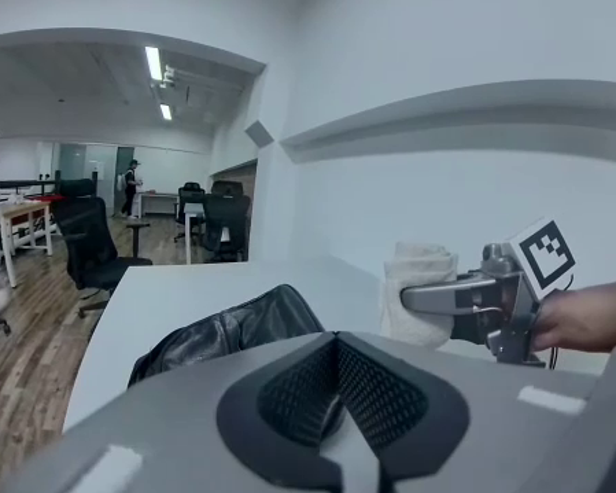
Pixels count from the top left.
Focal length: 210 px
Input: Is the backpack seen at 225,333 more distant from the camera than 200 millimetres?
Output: Yes
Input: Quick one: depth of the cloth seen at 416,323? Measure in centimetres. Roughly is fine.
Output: 21 centimetres
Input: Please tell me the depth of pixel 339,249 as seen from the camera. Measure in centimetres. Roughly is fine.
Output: 118 centimetres
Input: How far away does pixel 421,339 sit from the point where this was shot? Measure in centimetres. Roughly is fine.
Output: 21 centimetres
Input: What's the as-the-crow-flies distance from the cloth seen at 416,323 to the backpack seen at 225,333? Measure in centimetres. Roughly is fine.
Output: 33 centimetres
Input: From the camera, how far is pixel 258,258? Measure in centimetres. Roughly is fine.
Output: 178 centimetres
